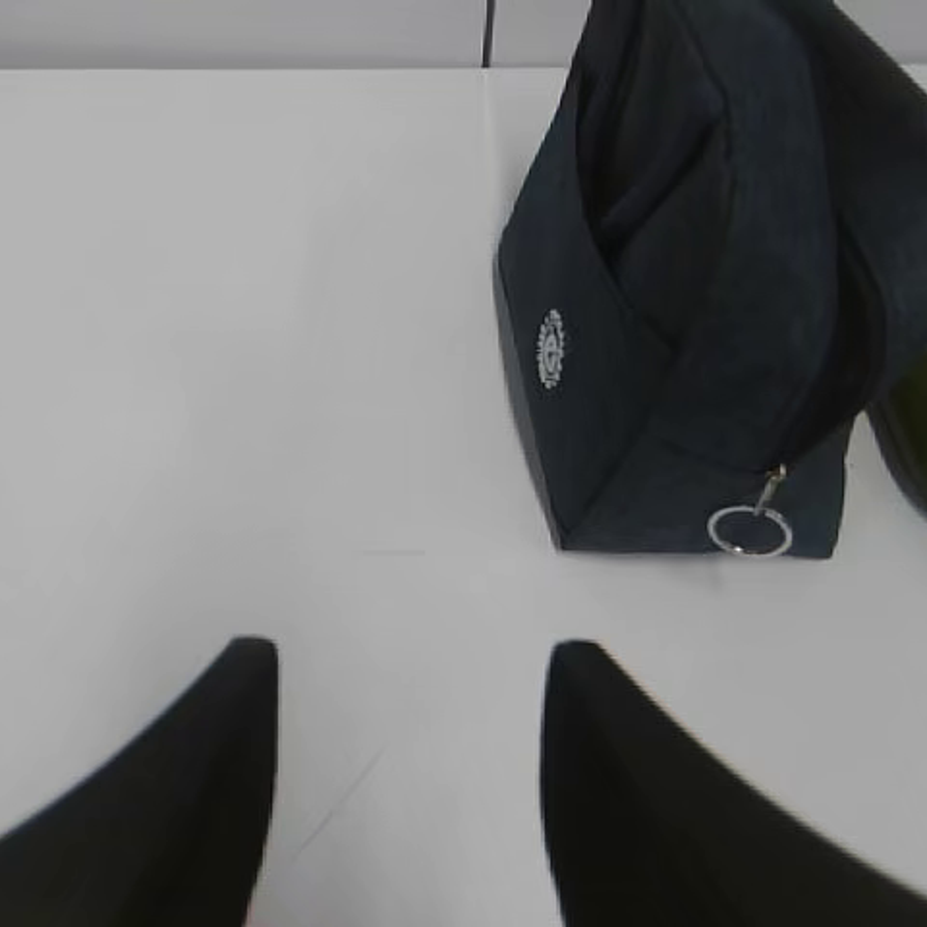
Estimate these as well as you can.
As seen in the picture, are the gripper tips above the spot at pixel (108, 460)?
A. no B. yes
A.
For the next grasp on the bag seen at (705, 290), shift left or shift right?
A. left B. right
B.
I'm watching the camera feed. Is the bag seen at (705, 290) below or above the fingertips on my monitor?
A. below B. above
B.
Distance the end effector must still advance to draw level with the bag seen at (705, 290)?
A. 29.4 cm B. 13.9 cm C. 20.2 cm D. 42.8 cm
C.
